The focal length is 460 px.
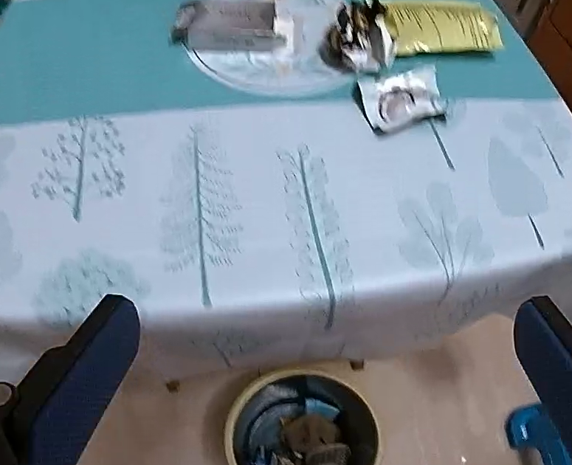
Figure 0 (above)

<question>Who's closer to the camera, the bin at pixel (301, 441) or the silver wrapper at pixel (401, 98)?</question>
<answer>the silver wrapper</answer>
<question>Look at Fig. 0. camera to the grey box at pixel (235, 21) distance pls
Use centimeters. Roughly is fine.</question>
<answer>approx. 42 cm</answer>
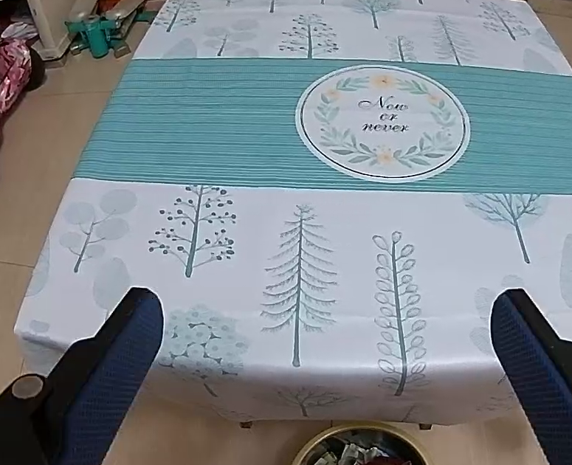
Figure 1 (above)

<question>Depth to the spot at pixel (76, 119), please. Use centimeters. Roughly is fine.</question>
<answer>approx. 154 cm</answer>
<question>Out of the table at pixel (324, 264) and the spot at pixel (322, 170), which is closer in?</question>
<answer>the table at pixel (324, 264)</answer>
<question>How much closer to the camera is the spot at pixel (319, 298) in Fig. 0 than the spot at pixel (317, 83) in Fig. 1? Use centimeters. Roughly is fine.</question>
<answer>23 cm</answer>
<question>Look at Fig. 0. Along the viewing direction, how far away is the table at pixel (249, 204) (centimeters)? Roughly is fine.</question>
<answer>approx. 34 cm</answer>
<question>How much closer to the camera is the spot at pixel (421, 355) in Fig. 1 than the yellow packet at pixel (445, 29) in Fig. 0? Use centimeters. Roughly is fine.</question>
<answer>9 cm</answer>
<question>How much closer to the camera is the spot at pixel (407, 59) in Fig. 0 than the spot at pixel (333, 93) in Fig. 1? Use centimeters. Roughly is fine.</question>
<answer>9 cm</answer>
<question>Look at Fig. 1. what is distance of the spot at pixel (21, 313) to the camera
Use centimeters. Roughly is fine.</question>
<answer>approx. 38 cm</answer>
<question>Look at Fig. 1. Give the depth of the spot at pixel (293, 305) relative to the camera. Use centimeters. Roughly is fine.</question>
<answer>approx. 38 cm</answer>
